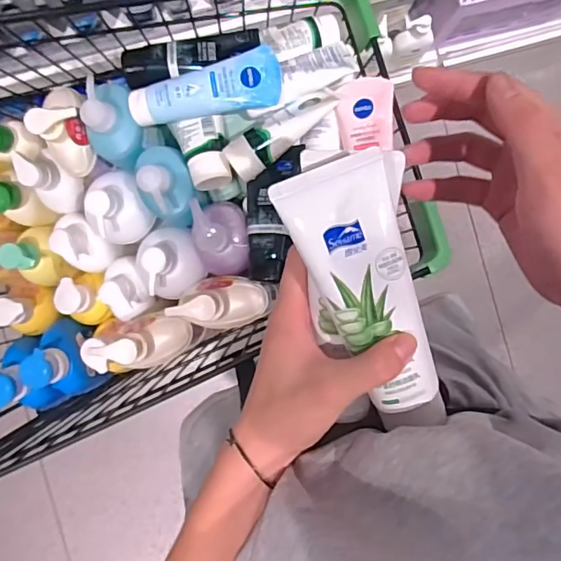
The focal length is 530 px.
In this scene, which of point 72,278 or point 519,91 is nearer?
point 519,91

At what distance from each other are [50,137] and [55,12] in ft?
0.947

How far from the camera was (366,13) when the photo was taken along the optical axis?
0.577 m

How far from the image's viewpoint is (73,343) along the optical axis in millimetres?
736

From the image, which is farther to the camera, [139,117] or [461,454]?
[139,117]

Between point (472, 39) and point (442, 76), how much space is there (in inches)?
41.52

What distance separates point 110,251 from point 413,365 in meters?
0.542

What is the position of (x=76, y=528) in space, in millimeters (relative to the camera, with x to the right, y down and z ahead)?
(-487, 593, 1261)

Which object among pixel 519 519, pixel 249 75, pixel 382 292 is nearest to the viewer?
pixel 519 519

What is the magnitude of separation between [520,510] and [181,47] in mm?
583

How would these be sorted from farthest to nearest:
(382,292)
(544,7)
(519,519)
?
(544,7), (382,292), (519,519)

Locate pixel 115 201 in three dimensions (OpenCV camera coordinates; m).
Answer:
(-0.202, -0.097, 0.645)

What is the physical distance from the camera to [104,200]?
620 mm

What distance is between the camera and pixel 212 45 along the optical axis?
62.3 cm

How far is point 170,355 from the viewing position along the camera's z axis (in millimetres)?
635

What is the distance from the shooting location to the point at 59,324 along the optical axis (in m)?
0.746

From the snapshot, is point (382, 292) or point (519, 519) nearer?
point (519, 519)

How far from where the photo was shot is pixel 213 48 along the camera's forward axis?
62.2 centimetres

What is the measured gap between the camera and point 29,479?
1.290m

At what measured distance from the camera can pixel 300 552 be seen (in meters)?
0.253

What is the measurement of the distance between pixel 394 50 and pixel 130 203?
2.310 ft

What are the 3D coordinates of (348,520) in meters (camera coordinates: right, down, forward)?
(0.035, 0.125, 0.275)

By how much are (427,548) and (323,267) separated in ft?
0.467
